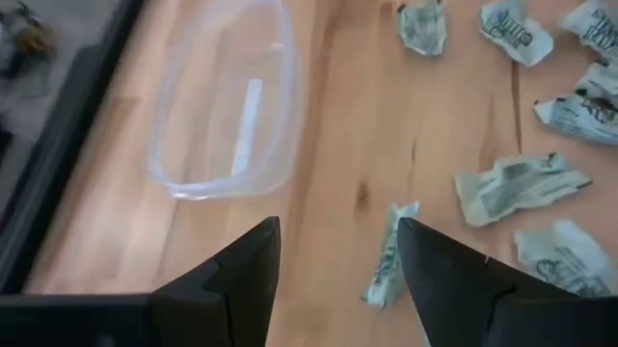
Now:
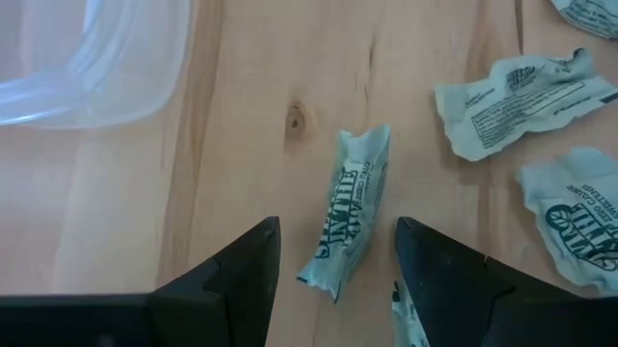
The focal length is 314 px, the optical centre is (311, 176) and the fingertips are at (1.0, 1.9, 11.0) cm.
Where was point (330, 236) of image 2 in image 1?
[381, 270]
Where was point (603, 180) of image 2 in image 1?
[575, 244]
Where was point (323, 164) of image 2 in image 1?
[377, 226]
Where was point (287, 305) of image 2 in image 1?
[352, 317]
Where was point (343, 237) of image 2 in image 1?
[389, 270]
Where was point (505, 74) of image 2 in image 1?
[504, 168]
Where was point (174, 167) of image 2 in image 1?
[286, 224]
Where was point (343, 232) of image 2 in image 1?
[389, 267]
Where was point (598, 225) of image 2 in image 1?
[574, 274]
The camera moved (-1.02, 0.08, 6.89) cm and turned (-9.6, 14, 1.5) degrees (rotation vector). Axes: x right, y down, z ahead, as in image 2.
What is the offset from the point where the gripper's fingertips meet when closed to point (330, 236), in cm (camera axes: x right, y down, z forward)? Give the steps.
Same point in image 1: (381, 270)
Lens distortion: small
Without the rotation = (381, 270) rotated by (9.6, -14, -1.5) degrees = (304, 212)
Disparity in x = 304 − 330 = -26 px
Pixels from centre = 304 − 311 = -7 px
Depth = (focal length × move right − pixels from centre × move ahead) ÷ disparity = (314 × (-1.02) − (-7) × 6.89) ÷ (-26) = (-320.28 − (-48.23)) ÷ (-26) = -272.05 ÷ (-26) = 10.5 cm
Right of the camera = (x − centre x) × depth ÷ focal length = (330 − 311) × 10.5 ÷ 314 = 0.6 cm
Down from the camera = (y − centre y) × depth ÷ focal length = (236 − 176) × 10.5 ÷ 314 = 2.0 cm
From the fingertips = (right, down, depth) − fingertips = (0.6, 2.0, 10.5) − (1.0, 1.9, 11.0) = (-0.4, 0.1, -0.5) cm
Would the fingertips close on that exact spot? yes
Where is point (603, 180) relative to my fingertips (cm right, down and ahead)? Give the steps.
Same point in image 1: (575, 244)
Lens distortion: small
Without the rotation = (575, 244) rotated by (9.6, -14, -1.5) degrees = (462, 179)
Disparity in x = 462 − 603 = -141 px
Pixels from centre = 462 − 311 = 151 px
Depth = (focal length × move right − pixels from centre × move ahead) ÷ disparity = (314 × (-1.02) − 151 × 6.89) ÷ (-141) = (-320.28 − 1040.39) ÷ (-141) = -1360.67 ÷ (-141) = 9.7 cm
Right of the camera = (x − centre x) × depth ÷ focal length = (603 − 311) × 9.7 ÷ 314 = 9.0 cm
Down from the camera = (y − centre y) × depth ÷ focal length = (180 − 176) × 9.7 ÷ 314 = 0.1 cm
From the fingertips = (right, down, depth) − fingertips = (9.0, 0.1, 9.7) − (1.0, 1.9, 11.0) = (8.0, -1.8, -1.3) cm
Would the fingertips close on that exact spot? no
